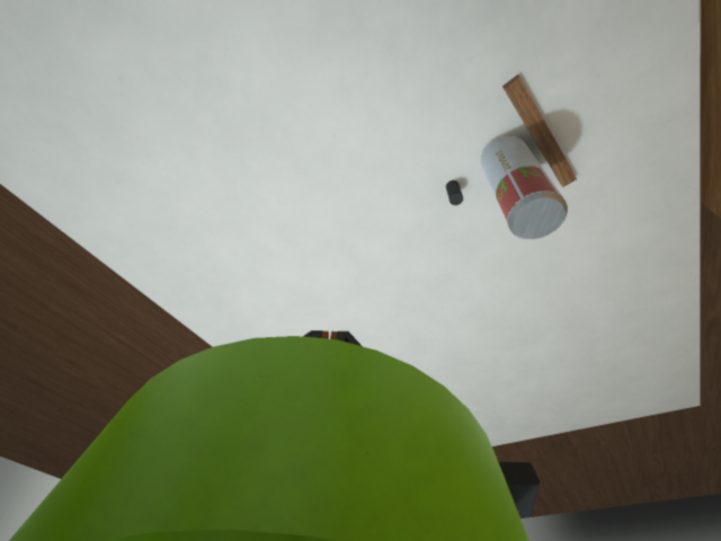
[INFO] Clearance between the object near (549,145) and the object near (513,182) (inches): 0.4
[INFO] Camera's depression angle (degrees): 49
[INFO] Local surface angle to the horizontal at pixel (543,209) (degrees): 0
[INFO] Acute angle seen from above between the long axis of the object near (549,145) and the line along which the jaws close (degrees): 48
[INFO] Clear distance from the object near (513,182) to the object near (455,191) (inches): 1.3
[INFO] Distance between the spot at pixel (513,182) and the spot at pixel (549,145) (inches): 4.3
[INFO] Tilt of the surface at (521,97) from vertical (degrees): 90
